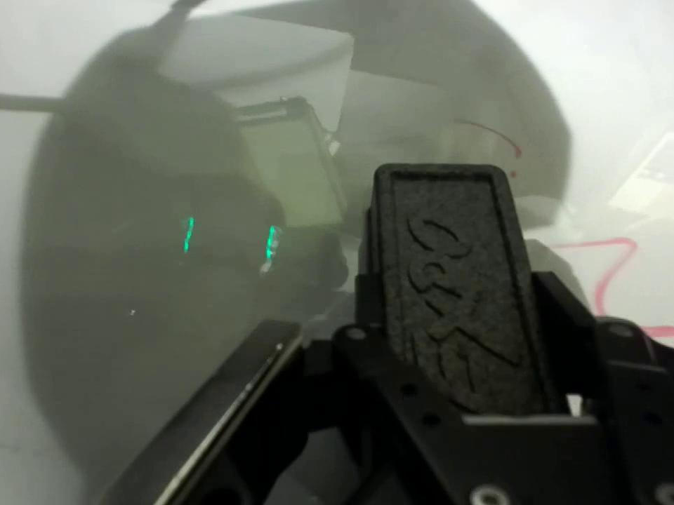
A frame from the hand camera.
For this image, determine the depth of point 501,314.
about 0.148m
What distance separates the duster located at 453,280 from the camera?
about 0.154m
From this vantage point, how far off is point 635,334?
about 0.120m
